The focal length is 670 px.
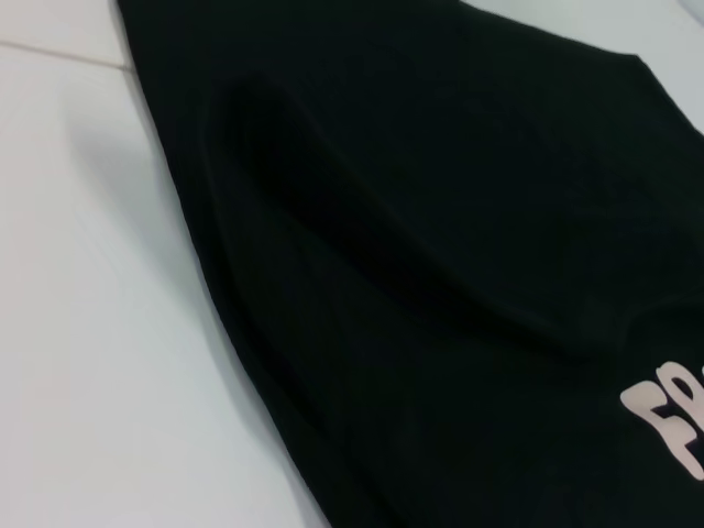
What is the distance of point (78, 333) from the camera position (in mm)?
204

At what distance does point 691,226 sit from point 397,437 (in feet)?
1.064

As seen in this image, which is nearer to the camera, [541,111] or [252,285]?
[252,285]

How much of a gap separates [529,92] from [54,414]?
15.54 inches

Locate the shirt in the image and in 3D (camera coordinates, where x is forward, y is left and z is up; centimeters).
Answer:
(440,220), at (32.4, -4.6, 2.3)

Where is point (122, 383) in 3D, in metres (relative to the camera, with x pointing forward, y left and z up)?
(0.200, 0.066, -0.034)

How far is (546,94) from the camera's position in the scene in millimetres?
488

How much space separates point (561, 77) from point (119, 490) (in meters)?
0.460

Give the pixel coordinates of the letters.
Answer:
[666, 422]

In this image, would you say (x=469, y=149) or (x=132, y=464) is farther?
(x=469, y=149)

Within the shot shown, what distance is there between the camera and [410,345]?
0.840 ft

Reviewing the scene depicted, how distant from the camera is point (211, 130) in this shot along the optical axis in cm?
28.3

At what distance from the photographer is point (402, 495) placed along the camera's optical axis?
8.23 inches

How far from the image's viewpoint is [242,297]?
23.3 centimetres

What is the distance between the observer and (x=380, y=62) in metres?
0.404

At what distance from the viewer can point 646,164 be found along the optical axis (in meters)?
0.489

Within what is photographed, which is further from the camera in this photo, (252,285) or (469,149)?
(469,149)

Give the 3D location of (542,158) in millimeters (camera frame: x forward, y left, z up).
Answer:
(419, -123, 68)

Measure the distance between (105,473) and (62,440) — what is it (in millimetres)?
15
